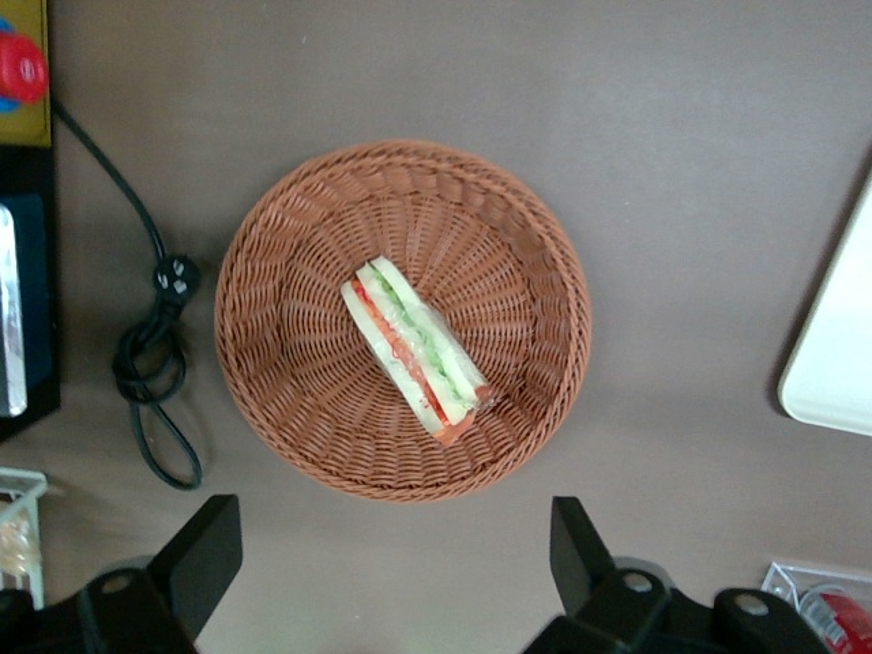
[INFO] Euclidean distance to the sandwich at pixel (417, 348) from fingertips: 214 mm.
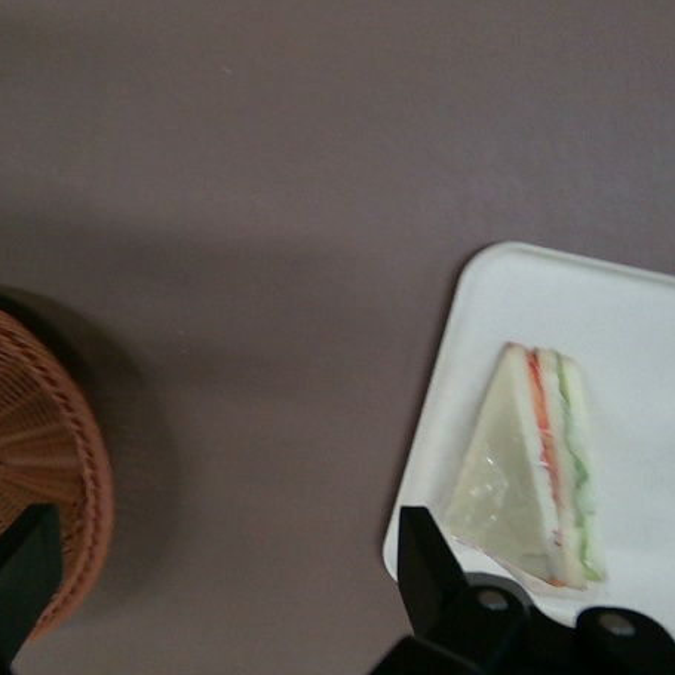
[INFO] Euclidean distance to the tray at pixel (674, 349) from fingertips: 353 mm.
